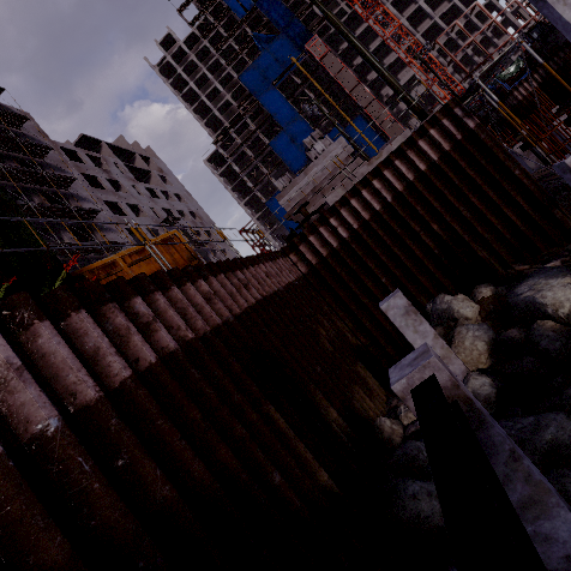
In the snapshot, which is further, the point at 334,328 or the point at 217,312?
the point at 334,328

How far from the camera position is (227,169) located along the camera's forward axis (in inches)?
3064

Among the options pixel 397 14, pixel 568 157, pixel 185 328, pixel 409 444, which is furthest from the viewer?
pixel 397 14

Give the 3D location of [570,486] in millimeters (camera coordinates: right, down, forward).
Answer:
(4025, 2815, 5693)

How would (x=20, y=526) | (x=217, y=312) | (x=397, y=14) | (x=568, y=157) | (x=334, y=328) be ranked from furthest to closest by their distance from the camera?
(x=397, y=14)
(x=334, y=328)
(x=568, y=157)
(x=217, y=312)
(x=20, y=526)

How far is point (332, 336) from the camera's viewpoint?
38.4 ft

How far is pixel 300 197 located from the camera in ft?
56.2

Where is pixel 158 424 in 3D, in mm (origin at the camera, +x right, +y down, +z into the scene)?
(-1288, 1394, 3998)

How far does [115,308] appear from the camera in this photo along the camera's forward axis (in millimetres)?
4584

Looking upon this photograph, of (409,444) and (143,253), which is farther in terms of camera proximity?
(143,253)

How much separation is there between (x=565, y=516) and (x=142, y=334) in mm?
5142

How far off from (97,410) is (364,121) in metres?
72.7

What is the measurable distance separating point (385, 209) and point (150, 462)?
11.9m

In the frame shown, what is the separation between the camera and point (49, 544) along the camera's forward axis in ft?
8.43

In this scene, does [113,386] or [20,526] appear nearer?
[20,526]

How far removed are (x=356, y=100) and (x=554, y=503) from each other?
71.9 meters

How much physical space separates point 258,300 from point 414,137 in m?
8.45

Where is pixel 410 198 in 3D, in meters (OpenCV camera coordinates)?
(4.35, -3.05, 13.19)

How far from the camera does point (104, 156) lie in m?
48.8

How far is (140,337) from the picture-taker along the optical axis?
4.61 m

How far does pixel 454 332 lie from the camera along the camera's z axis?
35.6ft

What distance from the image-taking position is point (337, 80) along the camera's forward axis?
218 ft

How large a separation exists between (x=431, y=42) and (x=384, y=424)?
80.6 m
